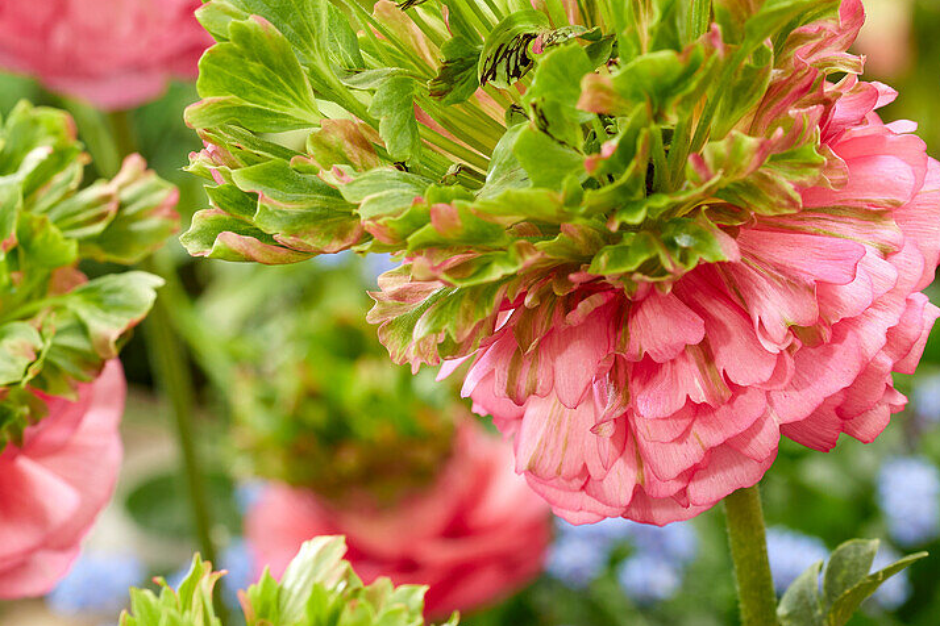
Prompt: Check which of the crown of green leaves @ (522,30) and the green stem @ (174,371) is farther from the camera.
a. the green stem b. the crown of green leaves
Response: a. the green stem

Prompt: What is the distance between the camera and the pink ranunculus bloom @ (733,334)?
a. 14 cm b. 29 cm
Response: b. 29 cm

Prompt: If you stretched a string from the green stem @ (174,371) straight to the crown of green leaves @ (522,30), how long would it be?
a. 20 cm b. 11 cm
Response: a. 20 cm

